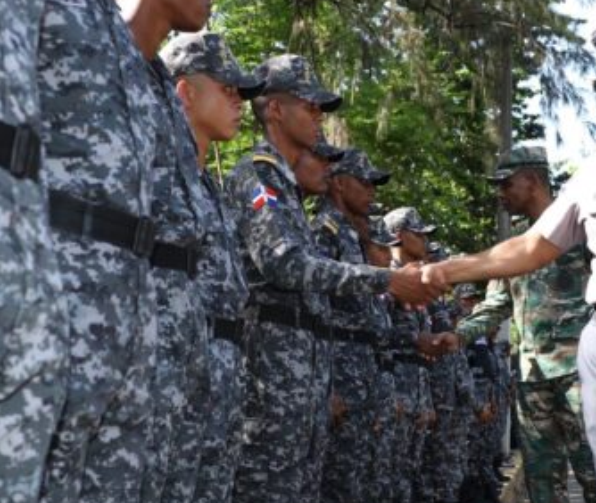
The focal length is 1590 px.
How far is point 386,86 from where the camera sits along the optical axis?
39.9ft

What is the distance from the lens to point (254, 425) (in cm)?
538

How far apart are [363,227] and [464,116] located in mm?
4057

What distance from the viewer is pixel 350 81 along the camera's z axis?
11929mm

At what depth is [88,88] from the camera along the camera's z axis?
3.17m

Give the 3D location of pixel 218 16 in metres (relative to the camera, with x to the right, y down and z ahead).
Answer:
(-0.74, -2.19, 14.83)

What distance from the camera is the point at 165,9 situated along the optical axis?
4.33m

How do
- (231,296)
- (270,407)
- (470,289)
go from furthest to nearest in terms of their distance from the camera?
(470,289) > (270,407) > (231,296)

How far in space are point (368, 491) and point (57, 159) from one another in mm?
4685

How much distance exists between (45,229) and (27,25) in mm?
362

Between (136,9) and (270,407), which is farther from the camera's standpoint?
(270,407)

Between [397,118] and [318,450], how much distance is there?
10040mm

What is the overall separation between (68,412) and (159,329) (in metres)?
0.85

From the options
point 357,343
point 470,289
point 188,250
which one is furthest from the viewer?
point 470,289

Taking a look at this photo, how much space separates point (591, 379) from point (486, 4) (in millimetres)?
7022

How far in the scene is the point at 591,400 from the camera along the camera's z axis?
207 inches

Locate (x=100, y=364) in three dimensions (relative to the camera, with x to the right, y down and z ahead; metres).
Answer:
(-0.38, 0.22, 3.05)

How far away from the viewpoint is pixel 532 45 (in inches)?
475

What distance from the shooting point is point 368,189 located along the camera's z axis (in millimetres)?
9082

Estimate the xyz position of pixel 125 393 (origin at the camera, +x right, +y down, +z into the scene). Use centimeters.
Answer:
(-34, 28, 318)

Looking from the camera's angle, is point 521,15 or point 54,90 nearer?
point 54,90

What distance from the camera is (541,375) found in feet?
26.5

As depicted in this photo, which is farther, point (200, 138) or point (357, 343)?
point (357, 343)
